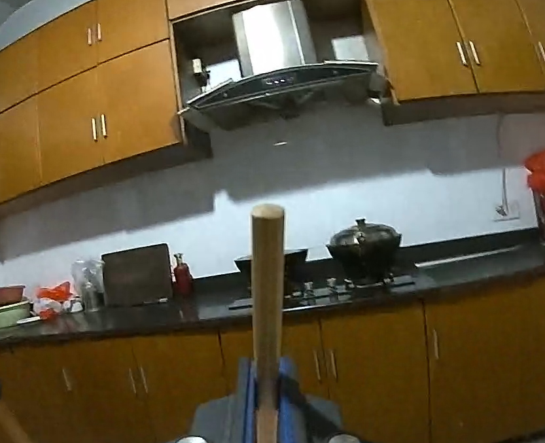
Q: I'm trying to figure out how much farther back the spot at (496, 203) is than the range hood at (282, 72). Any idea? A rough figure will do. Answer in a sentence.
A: The depth of the spot at (496, 203) exceeds that of the range hood at (282, 72) by 0.3 metres.
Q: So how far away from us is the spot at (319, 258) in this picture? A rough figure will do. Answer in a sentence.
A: The depth of the spot at (319, 258) is 1.9 metres.
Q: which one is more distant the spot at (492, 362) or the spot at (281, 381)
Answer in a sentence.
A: As for the spot at (492, 362) and the spot at (281, 381), the farther away is the spot at (492, 362).
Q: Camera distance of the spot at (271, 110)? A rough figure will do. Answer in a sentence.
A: From the viewpoint of this photo, the spot at (271, 110) is 1.8 metres away.
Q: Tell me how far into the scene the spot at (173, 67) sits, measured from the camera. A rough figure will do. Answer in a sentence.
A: Along the camera's viewing axis, the spot at (173, 67) is 1.7 metres out.
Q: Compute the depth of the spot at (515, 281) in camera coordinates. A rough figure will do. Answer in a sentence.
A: Relative to the camera, the spot at (515, 281) sits at a depth of 1.3 metres.
